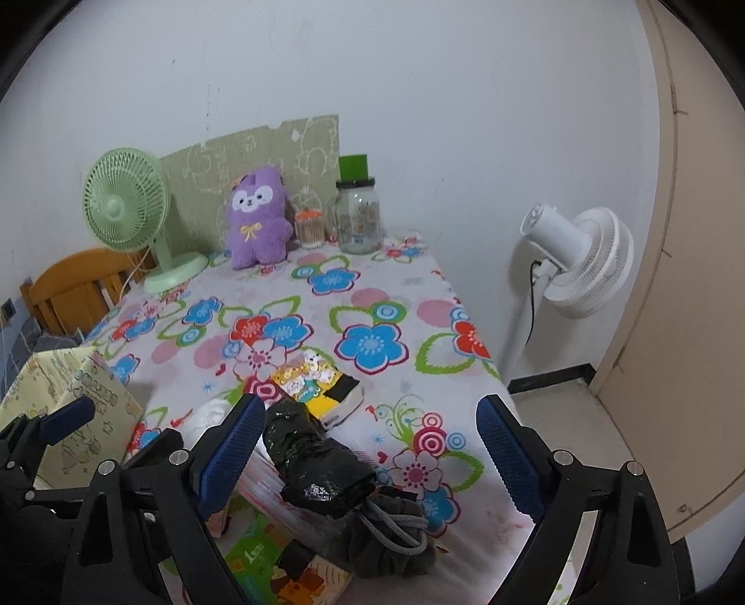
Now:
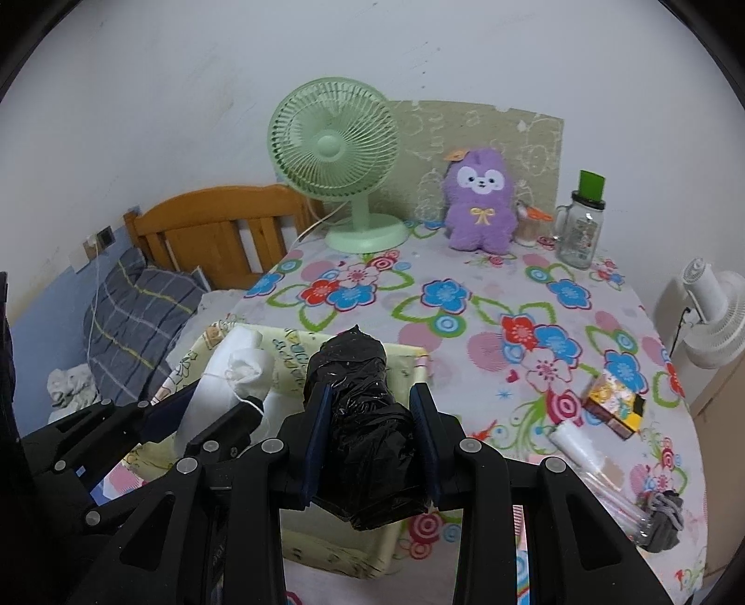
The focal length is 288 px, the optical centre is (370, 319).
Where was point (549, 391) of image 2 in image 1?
[251, 378]
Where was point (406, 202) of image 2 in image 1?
[210, 237]
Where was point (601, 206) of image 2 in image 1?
[370, 182]
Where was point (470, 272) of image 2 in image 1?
[236, 286]
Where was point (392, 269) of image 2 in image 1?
[176, 299]
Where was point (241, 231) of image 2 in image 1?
[102, 290]
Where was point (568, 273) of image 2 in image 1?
[344, 262]
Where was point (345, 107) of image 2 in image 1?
[118, 172]
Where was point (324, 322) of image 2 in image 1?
[116, 351]
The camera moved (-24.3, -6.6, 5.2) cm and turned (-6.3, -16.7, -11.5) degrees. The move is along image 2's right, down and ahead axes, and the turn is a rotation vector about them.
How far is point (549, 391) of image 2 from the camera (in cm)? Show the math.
Same point in image 1: (251, 378)
Lens distortion: too large to triangulate
Depth ≈ 26.5 cm
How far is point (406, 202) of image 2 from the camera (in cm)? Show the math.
Same point in image 1: (210, 237)
Lens distortion: too large to triangulate
Depth ≈ 63.2 cm
